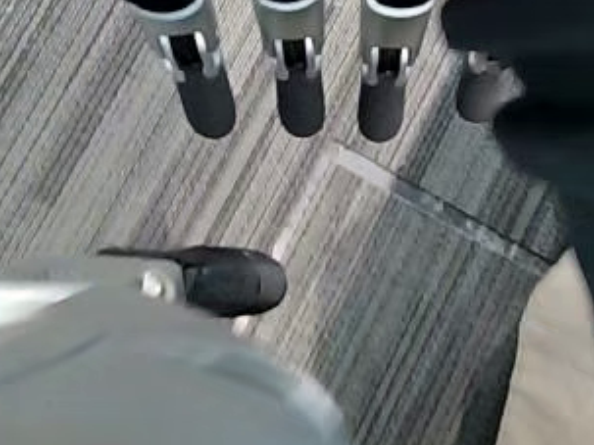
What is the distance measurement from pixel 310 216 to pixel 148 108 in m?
0.187

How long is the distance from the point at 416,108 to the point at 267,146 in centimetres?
15.4

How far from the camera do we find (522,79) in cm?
6.3

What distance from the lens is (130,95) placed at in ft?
1.852

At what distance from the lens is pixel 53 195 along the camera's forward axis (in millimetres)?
562

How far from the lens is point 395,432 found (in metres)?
0.594

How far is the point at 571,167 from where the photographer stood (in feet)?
0.195

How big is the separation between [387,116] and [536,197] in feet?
1.521

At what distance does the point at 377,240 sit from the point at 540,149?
20.69 inches

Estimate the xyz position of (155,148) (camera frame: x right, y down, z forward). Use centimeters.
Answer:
(-13.4, -7.2, 56.8)

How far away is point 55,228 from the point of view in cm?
56.4

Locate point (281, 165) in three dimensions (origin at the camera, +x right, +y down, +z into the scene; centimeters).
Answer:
(-1.5, -5.6, 57.6)

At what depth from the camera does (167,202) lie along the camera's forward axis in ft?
1.873

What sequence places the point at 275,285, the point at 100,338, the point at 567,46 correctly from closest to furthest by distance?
the point at 567,46
the point at 100,338
the point at 275,285

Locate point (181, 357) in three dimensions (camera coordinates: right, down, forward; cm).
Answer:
(-3.3, 3.8, 17.3)

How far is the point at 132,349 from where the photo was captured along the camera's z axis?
0.174m

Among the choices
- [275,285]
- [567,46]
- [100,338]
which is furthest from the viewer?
[275,285]

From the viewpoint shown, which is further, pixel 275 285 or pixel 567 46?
pixel 275 285

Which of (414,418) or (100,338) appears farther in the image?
(414,418)

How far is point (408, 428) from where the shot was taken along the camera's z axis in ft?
1.952

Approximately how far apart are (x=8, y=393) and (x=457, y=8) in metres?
0.135

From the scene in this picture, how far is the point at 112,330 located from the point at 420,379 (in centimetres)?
46.3

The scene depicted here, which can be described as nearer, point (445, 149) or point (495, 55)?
point (495, 55)
